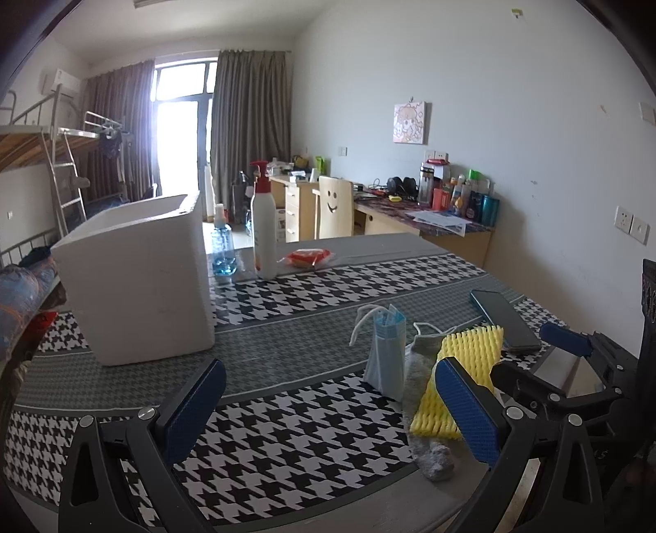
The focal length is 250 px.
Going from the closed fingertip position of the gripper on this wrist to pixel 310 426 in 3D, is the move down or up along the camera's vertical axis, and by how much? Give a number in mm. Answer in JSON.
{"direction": "down", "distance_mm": 90}

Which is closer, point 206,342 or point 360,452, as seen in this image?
point 360,452

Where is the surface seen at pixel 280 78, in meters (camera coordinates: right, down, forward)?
(-0.752, -3.152, 2.844)

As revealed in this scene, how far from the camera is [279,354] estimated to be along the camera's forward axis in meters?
0.278

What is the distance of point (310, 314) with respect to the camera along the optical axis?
353 millimetres

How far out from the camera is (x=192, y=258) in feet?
0.708

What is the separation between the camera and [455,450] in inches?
6.60

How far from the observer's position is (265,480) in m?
0.148

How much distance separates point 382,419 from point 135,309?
269 millimetres

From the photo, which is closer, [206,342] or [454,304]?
[206,342]

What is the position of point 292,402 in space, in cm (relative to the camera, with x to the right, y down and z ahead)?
(-3.6, 11.2, 22.1)

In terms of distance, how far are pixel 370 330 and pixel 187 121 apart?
403.7 centimetres

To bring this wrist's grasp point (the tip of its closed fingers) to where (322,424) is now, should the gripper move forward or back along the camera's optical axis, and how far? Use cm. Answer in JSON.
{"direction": "forward", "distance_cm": 7.1}

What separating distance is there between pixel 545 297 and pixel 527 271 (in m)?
0.156

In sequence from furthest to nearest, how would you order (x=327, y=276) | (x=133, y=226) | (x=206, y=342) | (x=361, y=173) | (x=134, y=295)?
1. (x=361, y=173)
2. (x=327, y=276)
3. (x=206, y=342)
4. (x=134, y=295)
5. (x=133, y=226)

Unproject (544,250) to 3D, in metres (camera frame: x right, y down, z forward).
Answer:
(0.972, -0.157, 0.827)

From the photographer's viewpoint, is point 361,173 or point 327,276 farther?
point 361,173

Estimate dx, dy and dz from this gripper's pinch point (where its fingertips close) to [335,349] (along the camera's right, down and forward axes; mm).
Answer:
(7, 41, 160)

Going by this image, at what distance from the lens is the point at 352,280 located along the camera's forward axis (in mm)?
448

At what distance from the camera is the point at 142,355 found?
229 millimetres

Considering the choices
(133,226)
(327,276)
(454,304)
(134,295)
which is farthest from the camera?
(327,276)

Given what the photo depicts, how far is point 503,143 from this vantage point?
87.2cm

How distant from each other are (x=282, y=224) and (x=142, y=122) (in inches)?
106.16

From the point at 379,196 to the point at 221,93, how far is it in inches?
125.10

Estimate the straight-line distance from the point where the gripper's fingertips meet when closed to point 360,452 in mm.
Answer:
117

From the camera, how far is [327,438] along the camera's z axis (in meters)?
0.189

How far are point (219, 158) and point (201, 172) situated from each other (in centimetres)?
36.7
